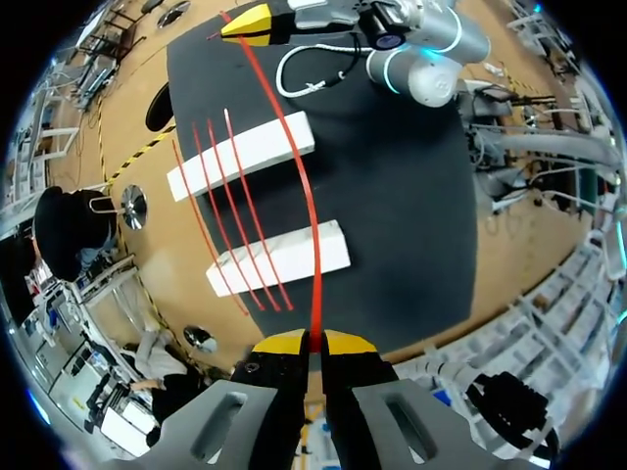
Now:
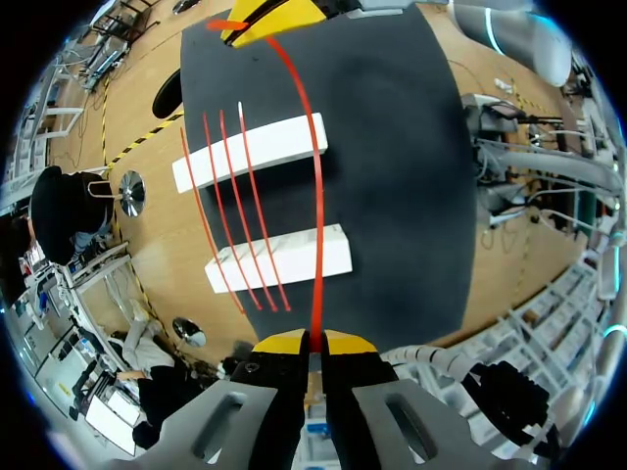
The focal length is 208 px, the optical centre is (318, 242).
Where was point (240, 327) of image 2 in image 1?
[250, 331]
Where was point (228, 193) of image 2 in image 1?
[224, 198]
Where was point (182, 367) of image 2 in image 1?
[195, 374]
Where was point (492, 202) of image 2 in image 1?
[493, 187]
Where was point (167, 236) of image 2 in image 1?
[171, 246]
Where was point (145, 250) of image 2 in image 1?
[151, 261]
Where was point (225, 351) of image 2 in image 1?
[237, 355]
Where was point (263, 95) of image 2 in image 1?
[249, 99]
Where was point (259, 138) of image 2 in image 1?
[247, 142]
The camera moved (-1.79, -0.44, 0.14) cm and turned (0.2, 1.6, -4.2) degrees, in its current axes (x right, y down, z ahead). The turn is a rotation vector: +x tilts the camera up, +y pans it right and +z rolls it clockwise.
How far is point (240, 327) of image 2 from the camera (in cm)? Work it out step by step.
Same point in image 1: (250, 331)
Lens distortion: too large to triangulate
Depth ≈ 148.6 cm
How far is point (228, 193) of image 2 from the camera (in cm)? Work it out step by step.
Same point in image 1: (224, 198)
Lens distortion: too large to triangulate
Depth ≈ 42.3 cm
